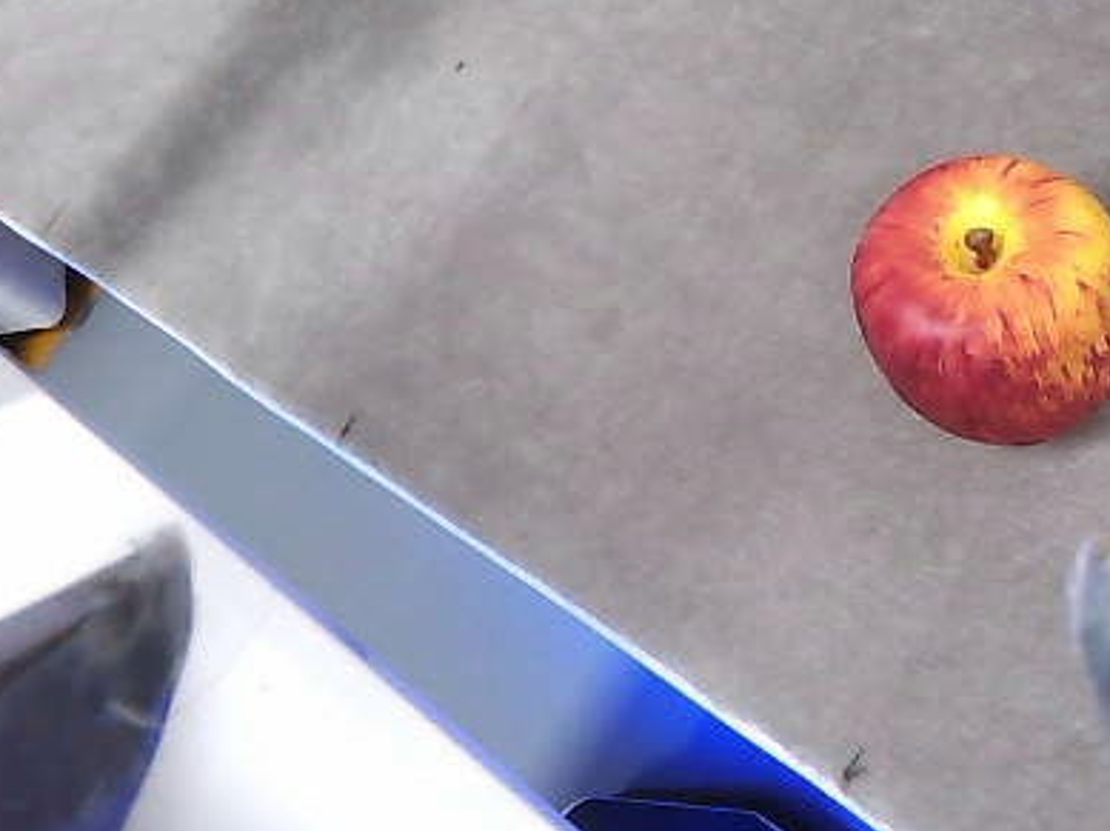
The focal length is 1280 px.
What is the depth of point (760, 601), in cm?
37.0
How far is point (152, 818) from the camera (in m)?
0.414
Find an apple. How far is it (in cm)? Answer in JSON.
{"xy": [997, 281], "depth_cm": 31.2}
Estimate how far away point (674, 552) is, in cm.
38.9
